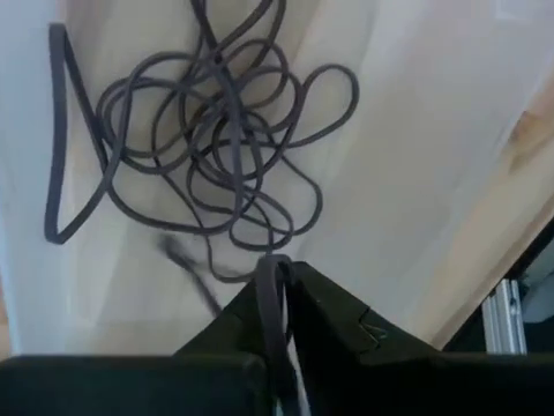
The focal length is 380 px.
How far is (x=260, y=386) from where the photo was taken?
3.5 cm

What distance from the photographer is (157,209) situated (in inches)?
5.89

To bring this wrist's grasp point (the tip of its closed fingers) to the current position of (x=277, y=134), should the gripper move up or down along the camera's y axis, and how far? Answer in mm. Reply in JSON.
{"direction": "up", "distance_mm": 50}

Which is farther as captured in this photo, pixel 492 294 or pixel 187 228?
pixel 492 294

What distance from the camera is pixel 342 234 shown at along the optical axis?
199 millimetres

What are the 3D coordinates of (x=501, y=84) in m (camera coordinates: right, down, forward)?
(0.108, -0.059, 0.187)

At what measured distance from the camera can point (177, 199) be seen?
5.91 inches

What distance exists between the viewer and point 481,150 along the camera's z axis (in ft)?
0.679

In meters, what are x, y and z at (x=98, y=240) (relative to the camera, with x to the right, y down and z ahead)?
(-0.072, 0.013, 0.147)

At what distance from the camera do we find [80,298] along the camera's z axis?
15.7cm

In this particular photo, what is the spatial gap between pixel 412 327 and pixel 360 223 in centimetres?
12.6

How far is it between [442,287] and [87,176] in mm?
237

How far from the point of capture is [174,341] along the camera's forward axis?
18.7cm

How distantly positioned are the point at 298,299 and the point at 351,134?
10.1 cm

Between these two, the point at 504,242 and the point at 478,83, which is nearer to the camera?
the point at 478,83

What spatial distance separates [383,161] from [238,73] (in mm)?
86

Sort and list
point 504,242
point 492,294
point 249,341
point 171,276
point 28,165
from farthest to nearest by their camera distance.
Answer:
point 492,294
point 504,242
point 171,276
point 28,165
point 249,341

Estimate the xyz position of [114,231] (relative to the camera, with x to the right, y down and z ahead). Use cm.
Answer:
(-6.6, 1.0, 14.7)

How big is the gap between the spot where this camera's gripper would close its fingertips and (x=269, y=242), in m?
0.071

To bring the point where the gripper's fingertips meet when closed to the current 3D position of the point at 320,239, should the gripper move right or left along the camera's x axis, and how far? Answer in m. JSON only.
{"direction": "right", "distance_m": 0.019}

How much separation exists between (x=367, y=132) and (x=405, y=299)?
0.136 meters

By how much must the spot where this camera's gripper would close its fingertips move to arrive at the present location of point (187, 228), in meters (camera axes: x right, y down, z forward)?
(-0.041, -0.011, 0.049)

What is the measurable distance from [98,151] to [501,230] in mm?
249

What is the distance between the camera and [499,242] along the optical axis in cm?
26.2

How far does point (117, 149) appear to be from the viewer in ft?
0.424

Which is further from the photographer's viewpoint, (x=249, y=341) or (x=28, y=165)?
(x=28, y=165)

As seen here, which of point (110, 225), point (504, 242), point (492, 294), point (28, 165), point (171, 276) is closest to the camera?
point (28, 165)
